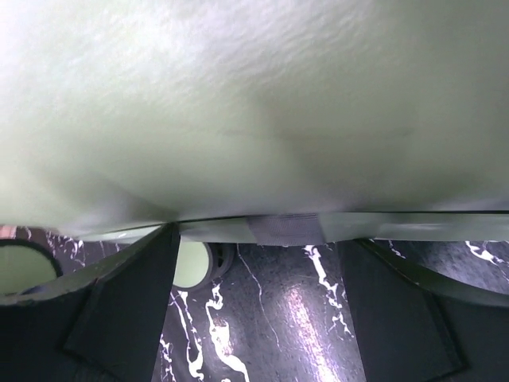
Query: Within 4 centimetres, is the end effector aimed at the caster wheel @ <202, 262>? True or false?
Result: false
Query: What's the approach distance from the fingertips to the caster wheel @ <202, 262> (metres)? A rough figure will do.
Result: 0.04 metres
